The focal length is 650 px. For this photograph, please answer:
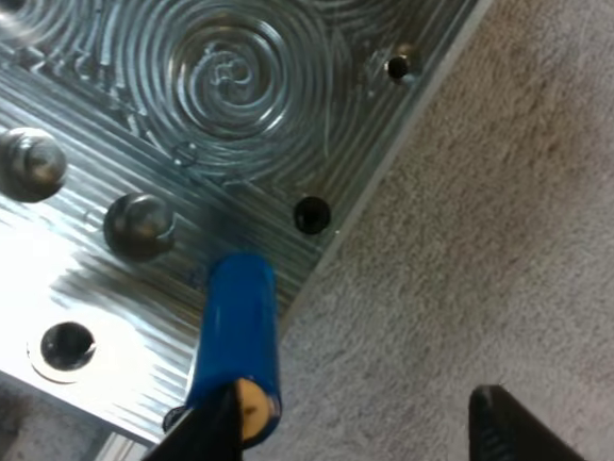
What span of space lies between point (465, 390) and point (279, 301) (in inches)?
4.51

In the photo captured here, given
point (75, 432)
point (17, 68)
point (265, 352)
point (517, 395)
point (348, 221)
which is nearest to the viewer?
point (265, 352)

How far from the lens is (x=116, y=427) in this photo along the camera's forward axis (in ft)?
0.580

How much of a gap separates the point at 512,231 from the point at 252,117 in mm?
127

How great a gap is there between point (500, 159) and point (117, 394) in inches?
6.30

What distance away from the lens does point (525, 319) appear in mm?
258

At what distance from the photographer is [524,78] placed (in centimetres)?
24.3

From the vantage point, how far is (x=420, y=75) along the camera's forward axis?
0.178m

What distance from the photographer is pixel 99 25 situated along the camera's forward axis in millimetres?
162

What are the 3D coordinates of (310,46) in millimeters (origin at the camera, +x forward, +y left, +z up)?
(171, -1, 48)

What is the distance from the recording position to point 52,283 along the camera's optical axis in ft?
0.552

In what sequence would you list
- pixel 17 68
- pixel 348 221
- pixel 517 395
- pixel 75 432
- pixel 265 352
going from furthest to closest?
pixel 517 395, pixel 75 432, pixel 348 221, pixel 17 68, pixel 265 352

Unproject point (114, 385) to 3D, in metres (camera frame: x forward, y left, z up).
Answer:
(0.175, 0.052, -0.042)

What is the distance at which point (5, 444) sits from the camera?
0.218 meters

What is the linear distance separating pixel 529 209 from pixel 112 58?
16.4 centimetres

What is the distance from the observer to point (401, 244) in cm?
24.4

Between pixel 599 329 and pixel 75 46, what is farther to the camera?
pixel 599 329

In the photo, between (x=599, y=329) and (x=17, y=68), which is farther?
(x=599, y=329)

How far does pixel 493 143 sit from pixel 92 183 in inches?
5.85

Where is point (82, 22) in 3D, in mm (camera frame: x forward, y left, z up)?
(161, 54, 50)

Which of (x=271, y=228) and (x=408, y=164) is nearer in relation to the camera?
(x=271, y=228)

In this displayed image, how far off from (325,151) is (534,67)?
0.366 feet

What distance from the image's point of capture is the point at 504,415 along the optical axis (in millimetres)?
91
